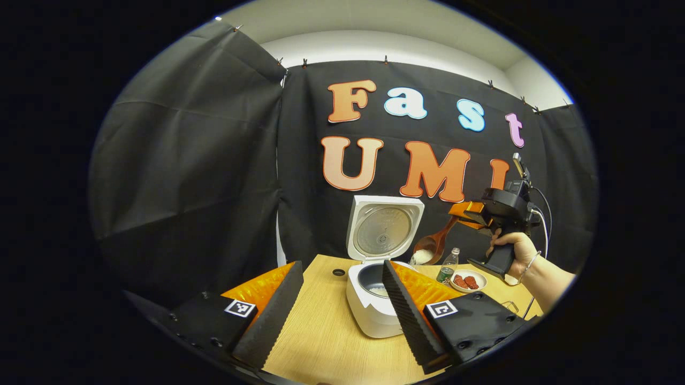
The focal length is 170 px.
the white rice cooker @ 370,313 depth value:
29.0 cm
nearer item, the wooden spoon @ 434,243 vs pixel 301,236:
The wooden spoon @ 434,243
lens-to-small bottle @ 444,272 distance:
50.1 cm
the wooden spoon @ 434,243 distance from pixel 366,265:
25.0 cm
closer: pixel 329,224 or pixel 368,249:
Pixel 368,249
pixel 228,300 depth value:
6.2 cm
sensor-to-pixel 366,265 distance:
52.0 cm
